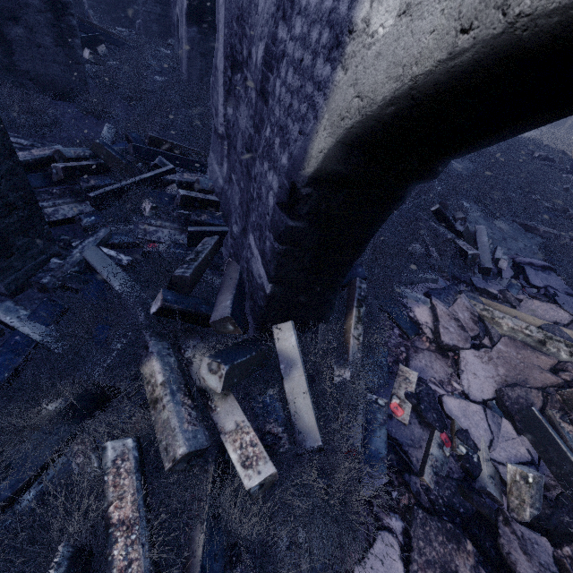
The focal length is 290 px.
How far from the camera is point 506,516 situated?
98.1 inches

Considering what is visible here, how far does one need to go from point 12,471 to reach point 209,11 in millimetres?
8842

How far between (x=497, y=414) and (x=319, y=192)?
10.9 feet

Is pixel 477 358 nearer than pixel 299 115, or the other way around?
pixel 299 115

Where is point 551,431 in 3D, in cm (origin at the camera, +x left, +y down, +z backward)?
(-268, 147, -289)

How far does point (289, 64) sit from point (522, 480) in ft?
12.7

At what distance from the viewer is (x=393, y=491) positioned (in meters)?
2.50

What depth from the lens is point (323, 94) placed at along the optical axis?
141 cm

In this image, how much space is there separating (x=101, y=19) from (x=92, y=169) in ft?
35.4

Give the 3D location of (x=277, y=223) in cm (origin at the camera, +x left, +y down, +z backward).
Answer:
(6, -45, -204)

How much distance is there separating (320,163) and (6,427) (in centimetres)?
269

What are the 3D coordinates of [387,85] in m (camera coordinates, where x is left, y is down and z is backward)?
(-0.36, -0.73, -1.03)

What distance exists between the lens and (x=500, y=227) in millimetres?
6941

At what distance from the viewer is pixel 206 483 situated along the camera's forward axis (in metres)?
1.95

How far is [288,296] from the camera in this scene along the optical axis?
2.54 metres

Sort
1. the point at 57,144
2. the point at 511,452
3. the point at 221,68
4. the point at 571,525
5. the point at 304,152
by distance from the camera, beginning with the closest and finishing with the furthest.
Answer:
1. the point at 304,152
2. the point at 571,525
3. the point at 511,452
4. the point at 221,68
5. the point at 57,144

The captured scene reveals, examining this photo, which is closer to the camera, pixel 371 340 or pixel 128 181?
pixel 371 340

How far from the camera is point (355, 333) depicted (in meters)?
3.11

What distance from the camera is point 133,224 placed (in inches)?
147

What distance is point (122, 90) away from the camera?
262 inches

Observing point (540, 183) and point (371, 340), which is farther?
point (540, 183)

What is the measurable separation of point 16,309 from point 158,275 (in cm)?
124

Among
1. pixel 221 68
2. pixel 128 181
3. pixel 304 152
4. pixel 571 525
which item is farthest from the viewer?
pixel 128 181
